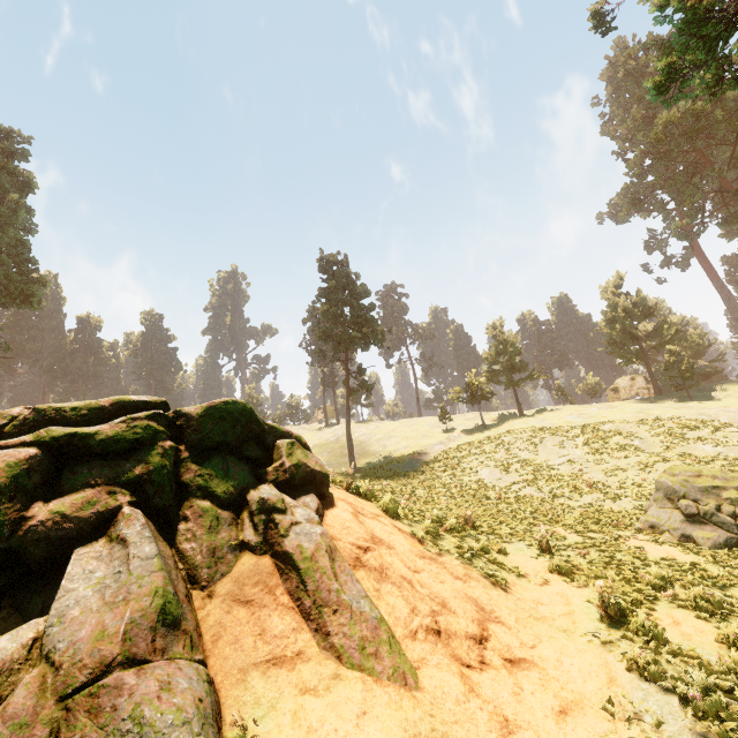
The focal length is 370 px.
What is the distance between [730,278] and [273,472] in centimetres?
9088

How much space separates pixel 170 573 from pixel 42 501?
268 cm

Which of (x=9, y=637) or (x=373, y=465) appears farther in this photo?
(x=373, y=465)

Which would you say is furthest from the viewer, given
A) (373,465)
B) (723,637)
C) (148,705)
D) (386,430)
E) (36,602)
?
(386,430)

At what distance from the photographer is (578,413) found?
3834 cm

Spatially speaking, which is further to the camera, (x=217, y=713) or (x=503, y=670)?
(x=503, y=670)

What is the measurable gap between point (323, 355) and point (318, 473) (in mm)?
29140

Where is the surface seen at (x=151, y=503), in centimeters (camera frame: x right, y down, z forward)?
(-421, 260, 715)

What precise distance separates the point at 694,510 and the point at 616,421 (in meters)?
20.7

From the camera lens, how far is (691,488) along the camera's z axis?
14.5 m

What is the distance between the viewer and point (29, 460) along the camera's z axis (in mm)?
6512

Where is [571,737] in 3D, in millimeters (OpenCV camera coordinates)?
(3186, 5800, 5809)

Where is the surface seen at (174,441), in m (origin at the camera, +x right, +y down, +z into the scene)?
(-4.27, 1.59, 8.12)

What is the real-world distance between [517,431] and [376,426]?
25061 millimetres

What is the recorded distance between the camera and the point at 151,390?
76250 mm

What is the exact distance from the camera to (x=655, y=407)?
1357 inches

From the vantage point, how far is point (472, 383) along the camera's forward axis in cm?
4628

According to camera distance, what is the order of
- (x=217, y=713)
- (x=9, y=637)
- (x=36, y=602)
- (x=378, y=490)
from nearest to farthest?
(x=217, y=713), (x=9, y=637), (x=36, y=602), (x=378, y=490)

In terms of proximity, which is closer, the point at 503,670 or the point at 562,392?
the point at 503,670

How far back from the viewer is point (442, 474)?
30984 mm

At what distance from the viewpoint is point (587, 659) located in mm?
7328

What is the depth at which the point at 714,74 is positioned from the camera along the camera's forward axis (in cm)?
1631

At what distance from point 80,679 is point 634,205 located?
65.6 meters
